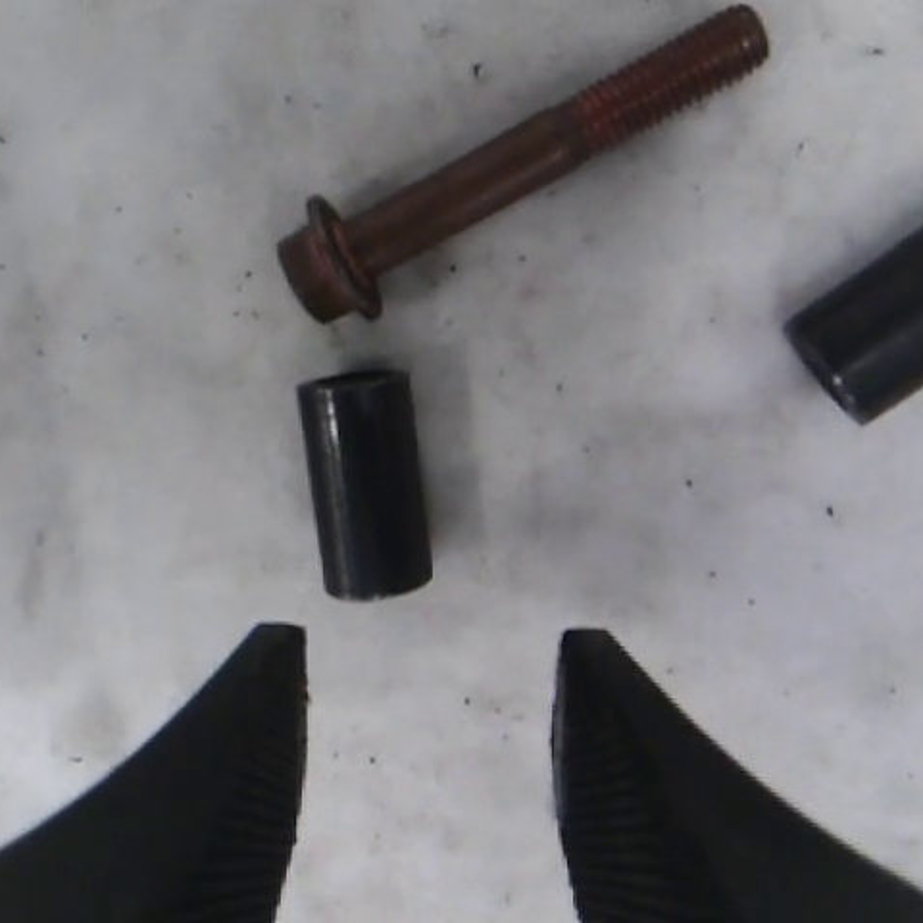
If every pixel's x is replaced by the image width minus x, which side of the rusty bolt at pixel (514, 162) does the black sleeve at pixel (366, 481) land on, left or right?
right

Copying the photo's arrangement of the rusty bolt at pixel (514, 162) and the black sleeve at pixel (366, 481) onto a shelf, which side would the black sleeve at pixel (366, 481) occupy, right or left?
left

